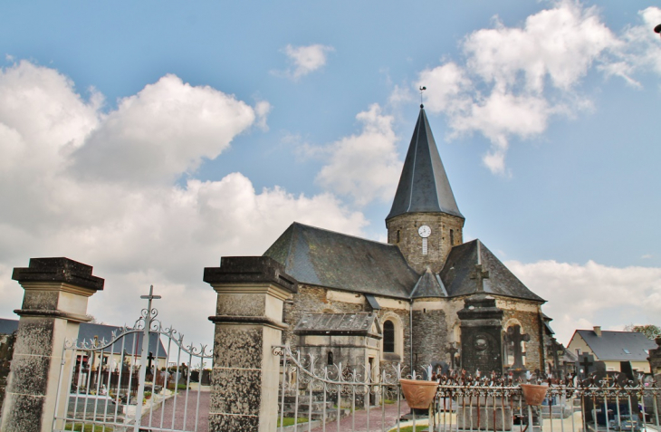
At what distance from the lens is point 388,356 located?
29.0 metres

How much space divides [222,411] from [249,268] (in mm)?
1443

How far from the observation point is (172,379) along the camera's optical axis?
81.3ft

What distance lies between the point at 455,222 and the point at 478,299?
959 inches

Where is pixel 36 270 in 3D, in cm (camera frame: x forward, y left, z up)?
(644, 362, -67)

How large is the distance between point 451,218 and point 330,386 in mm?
21863

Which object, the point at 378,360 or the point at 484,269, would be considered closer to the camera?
the point at 378,360

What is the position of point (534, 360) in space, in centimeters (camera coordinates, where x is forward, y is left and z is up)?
(2845, -1113, -785)

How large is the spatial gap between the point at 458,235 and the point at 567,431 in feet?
80.0

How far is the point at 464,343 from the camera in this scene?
1126 cm

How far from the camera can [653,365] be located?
13.7m

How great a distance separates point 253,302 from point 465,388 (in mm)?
3249

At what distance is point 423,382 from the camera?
5879mm

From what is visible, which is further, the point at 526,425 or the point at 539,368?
the point at 539,368

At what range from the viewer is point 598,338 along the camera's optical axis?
1987 inches

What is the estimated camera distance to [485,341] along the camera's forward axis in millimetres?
11008

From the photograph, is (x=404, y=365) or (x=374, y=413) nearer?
(x=374, y=413)

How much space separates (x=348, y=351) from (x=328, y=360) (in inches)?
29.5

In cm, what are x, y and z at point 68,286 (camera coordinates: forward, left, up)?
(645, 324, -87)

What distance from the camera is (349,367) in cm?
1586

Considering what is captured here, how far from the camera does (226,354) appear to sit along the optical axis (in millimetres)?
5336

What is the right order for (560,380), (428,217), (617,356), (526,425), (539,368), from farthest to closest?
(617,356)
(428,217)
(539,368)
(526,425)
(560,380)

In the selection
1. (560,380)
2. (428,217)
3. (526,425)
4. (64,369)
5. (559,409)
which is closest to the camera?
(64,369)
